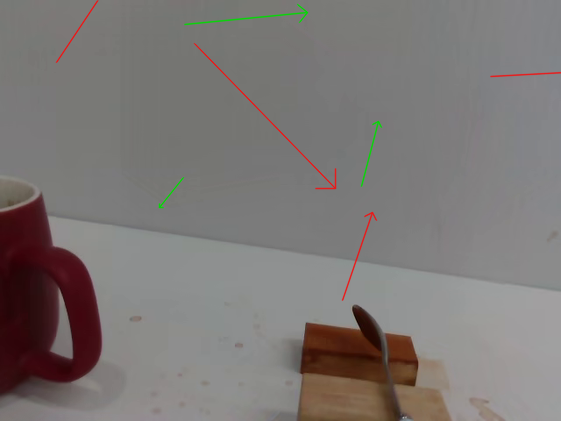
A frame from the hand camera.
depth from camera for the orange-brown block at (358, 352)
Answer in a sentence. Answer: From the lens, the orange-brown block at (358, 352) is about 27.6 centimetres away.
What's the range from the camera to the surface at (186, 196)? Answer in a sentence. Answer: The surface at (186, 196) lies at roughly 46.6 centimetres from the camera.
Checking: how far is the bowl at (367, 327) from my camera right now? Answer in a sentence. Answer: The bowl at (367, 327) sits 28.9 centimetres from the camera.
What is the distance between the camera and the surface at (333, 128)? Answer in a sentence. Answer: Along the camera's viewing axis, the surface at (333, 128) is 42.3 centimetres out.
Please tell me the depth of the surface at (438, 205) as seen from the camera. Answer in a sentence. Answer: From where the picture was taken, the surface at (438, 205) is about 43.0 centimetres away.
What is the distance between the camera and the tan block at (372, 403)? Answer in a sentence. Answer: The camera is separated from the tan block at (372, 403) by 22.0 centimetres.
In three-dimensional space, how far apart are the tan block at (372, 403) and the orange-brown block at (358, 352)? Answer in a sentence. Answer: The real-world distance between the tan block at (372, 403) and the orange-brown block at (358, 352) is approximately 5.7 centimetres.
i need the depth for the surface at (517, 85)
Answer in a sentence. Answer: The depth of the surface at (517, 85) is 39.1 centimetres.
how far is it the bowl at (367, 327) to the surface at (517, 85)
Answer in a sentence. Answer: The distance separating the bowl at (367, 327) and the surface at (517, 85) is roughly 22.4 centimetres.
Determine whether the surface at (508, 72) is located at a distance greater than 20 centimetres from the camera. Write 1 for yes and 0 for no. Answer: 1
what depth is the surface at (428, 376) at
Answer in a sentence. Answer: Along the camera's viewing axis, the surface at (428, 376) is 29.5 centimetres out.
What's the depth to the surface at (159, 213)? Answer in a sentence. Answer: The picture puts the surface at (159, 213) at a depth of 47.6 centimetres.
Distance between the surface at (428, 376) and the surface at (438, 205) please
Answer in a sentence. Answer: Going straight from the surface at (428, 376) to the surface at (438, 205) covers 17.2 centimetres.
